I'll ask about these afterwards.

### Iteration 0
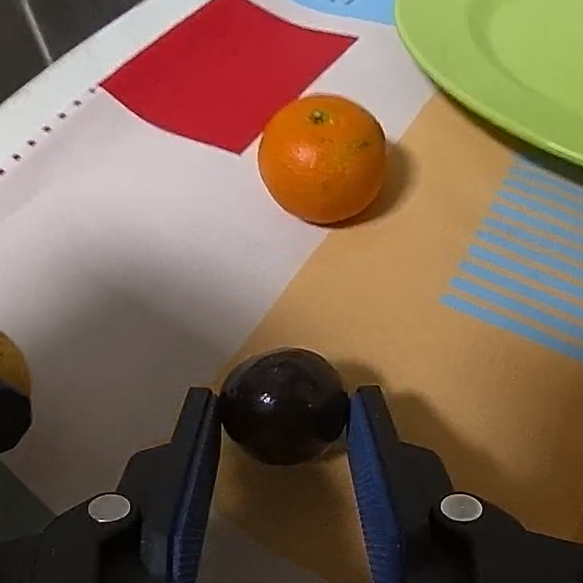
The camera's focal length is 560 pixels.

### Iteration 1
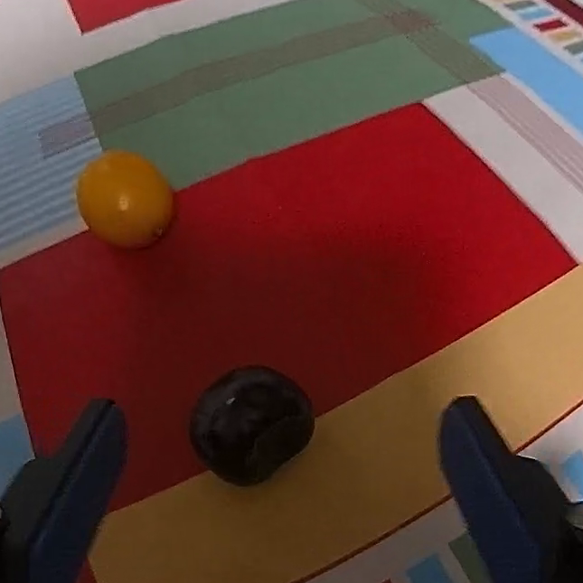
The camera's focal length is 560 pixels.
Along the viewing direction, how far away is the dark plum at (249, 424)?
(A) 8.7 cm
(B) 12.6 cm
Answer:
(B)
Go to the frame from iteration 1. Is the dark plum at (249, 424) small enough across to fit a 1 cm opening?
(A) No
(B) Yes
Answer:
(A)
